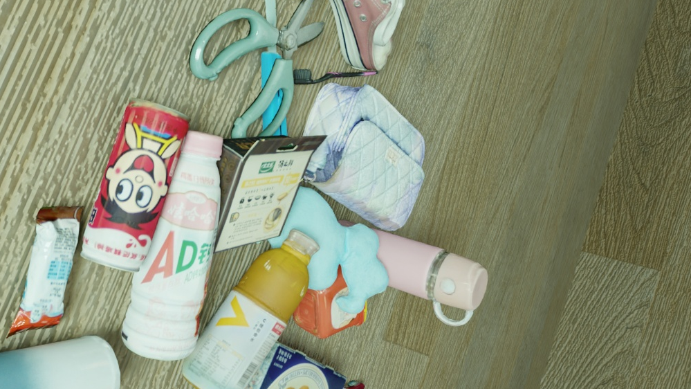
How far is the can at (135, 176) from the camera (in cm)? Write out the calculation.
Endpoints: (161, 105), (105, 266)
Physical size ≈ 13.8 cm
Size in the image = √((161 - 105)² + (266 - 105)²) = 170 px
Focal length ≈ 630 px
Depth = focal length · physical size / size in the image = 630 · 13.8 / 170 = 51.1 cm
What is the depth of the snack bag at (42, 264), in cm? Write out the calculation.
Endpoints: (63, 206), (33, 329)
Physical size ≈ 9.6 cm
Size in the image = √((63 - 33)² + (329 - 206)²) = 127 px
Depth = focal length · physical size / size in the image = 630 · 9.6 / 127 = 47.6 cm
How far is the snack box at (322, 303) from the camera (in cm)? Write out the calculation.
Endpoints: (294, 321), (346, 283)
Physical size ≈ 8.0 cm
Size in the image = √((346 - 294)² + (321 - 283)²) = 64 px
Depth = focal length · physical size / size in the image = 630 · 8.0 / 64 = 78.8 cm
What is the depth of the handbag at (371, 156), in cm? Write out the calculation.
Endpoints: (368, 84), (368, 221)
Physical size ≈ 16.8 cm
Size in the image = 221 - 84 = 137 px
Depth = focal length · physical size / size in the image = 630 · 16.8 / 137 = 77.3 cm
